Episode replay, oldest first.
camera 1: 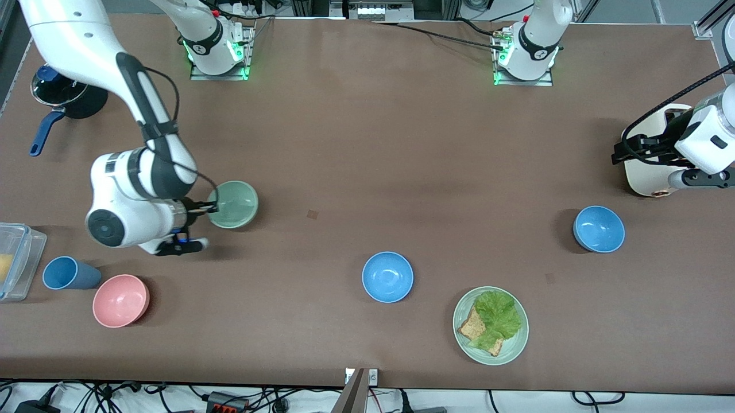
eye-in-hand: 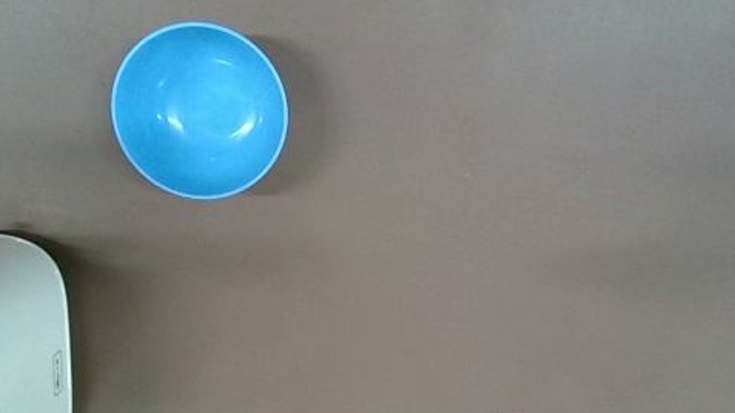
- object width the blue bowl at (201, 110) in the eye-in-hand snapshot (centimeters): 13.5
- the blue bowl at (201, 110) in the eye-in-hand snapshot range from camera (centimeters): 49.5
